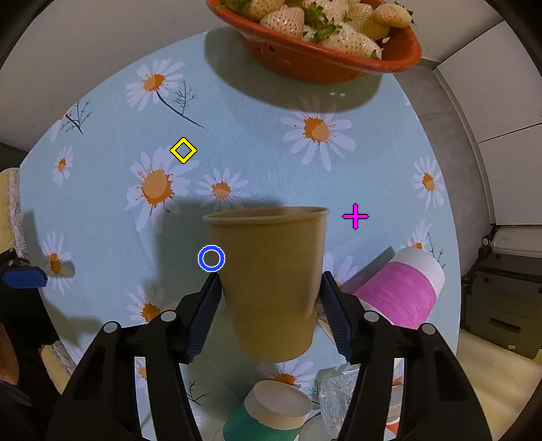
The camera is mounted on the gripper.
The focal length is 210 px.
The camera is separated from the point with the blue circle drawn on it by 14.3 cm.
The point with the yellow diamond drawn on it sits 14.0 cm from the camera.
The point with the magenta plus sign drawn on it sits 15.5 cm from the camera.
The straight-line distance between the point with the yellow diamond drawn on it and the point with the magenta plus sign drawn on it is 14.2 cm.
